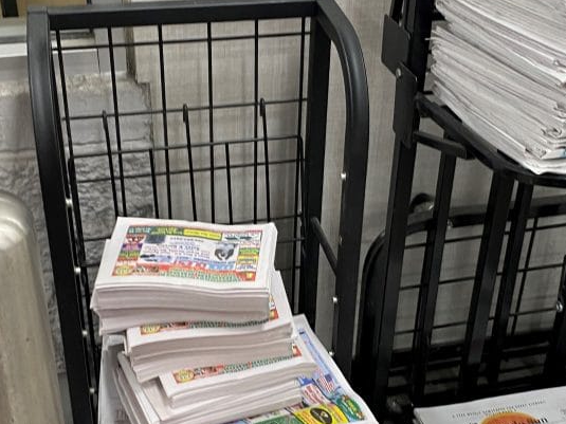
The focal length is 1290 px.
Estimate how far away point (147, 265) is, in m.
1.921
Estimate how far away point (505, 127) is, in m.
1.833
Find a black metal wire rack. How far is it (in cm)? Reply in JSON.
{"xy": [207, 166], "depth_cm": 221.0}
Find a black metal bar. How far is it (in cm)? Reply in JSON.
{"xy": [60, 231], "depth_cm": 188.9}
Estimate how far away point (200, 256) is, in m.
1.963
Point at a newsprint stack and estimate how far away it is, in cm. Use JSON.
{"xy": [211, 389], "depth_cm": 193.2}
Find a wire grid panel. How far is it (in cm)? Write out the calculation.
Pixel: (186, 134)
Endpoints: (72, 195), (304, 71)
Apparent size = √((304 - 72)² + (195 - 71)²) = 263 px
Actual size ≈ 43.9 cm
Depth = focal length × actual size / apparent size = 1290 × 43.9 / 263 = 215.3 cm
